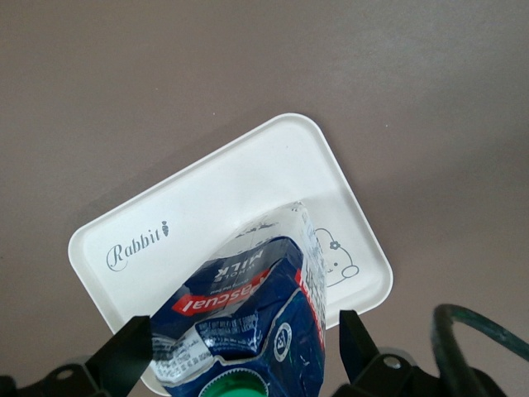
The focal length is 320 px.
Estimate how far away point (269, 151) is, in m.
0.320
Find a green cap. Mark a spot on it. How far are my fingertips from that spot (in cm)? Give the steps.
Where the fingertips would meet: at (245, 316), depth ≈ 16.4 cm
Green cap: at (240, 382), depth ≈ 11.9 cm
Forward = object depth - fingertip depth = 11.9 - 16.4 = -4.5 cm
Right of the fingertips ≈ 0.1 cm
Down from the fingertips ≈ 0.9 cm
Total distance = √(forward² + right² + down²) = √((-4.5)² + 0.1² + 0.9²) = 4.6 cm
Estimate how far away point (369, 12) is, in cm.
30.0
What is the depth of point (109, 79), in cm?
32.7
